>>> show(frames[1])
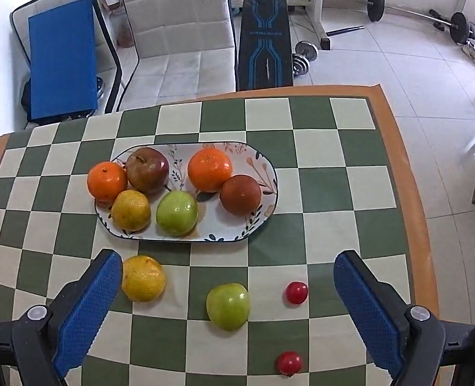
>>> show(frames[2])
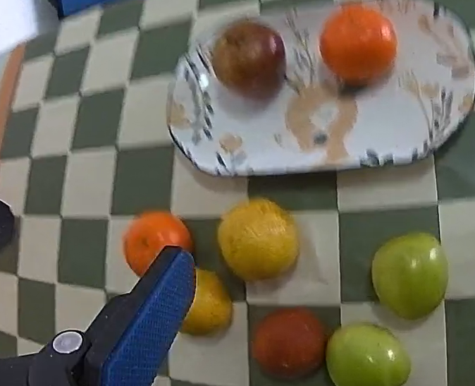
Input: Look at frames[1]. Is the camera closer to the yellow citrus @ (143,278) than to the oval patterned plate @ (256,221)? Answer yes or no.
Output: yes
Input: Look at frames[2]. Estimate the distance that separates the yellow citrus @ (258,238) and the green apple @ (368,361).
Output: 4.4 in
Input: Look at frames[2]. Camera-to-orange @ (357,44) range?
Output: 12.0 in
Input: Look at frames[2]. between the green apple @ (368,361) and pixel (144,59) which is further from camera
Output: pixel (144,59)
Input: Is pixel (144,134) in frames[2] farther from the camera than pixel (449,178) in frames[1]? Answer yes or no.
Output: no
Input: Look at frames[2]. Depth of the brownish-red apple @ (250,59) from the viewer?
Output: 13.2 in
